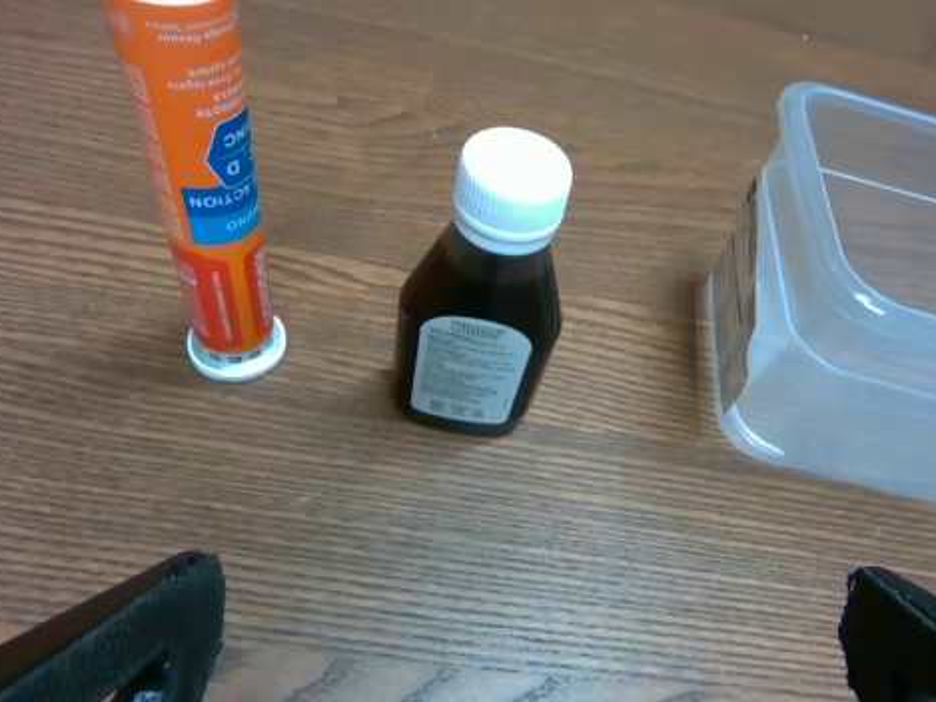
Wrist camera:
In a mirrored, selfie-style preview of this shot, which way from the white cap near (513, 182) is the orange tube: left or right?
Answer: right
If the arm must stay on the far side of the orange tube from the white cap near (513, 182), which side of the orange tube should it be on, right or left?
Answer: left
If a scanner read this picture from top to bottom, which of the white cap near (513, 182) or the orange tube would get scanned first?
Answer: the orange tube
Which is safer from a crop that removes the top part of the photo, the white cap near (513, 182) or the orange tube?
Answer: the white cap
